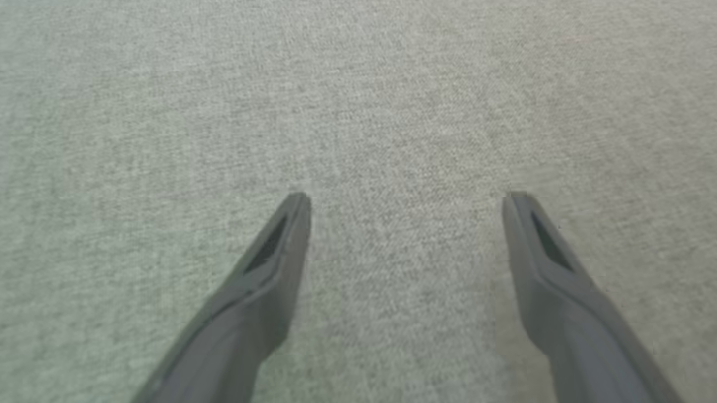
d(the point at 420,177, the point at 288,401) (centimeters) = 6.5
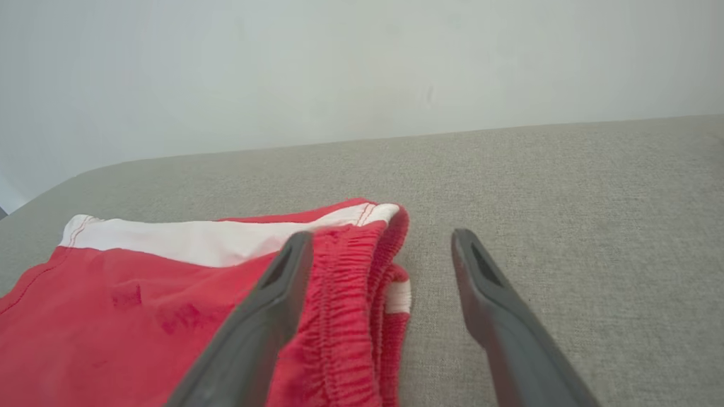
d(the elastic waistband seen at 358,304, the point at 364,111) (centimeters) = 49.8
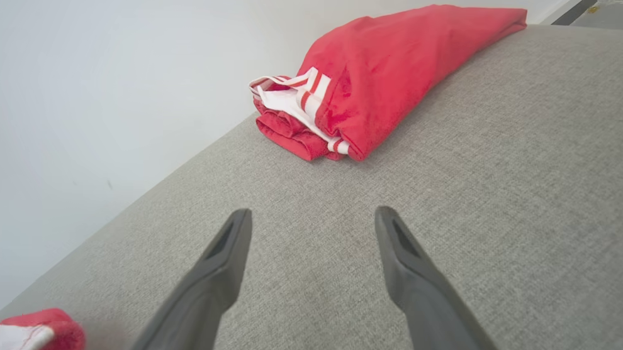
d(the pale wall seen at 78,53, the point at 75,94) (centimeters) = 6.0
